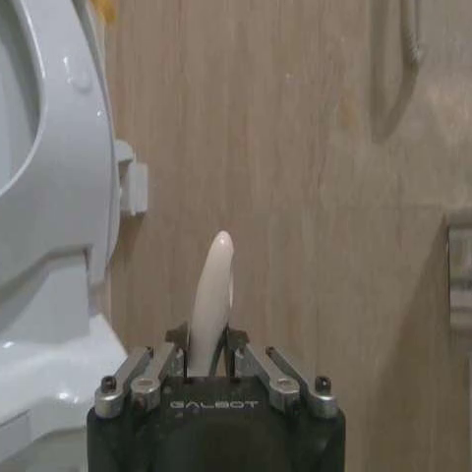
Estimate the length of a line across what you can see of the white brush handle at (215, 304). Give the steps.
True size ~ 2.2 cm
Edges: (195, 301), (230, 307)
Size in the image = sqrt((230 - 195)**2 + (307 - 301)**2) = 36 px
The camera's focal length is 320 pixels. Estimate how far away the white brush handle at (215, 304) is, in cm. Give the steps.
Depth = focal length * true size / size in the image = 320 * 2.2 / 36 = 19.6 cm
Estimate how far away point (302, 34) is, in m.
0.535
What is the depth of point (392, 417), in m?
0.481
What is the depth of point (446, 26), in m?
0.421
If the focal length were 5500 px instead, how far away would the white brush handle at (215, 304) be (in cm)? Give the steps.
Depth = focal length * true size / size in the image = 5500 * 2.2 / 36 = 336.1 cm
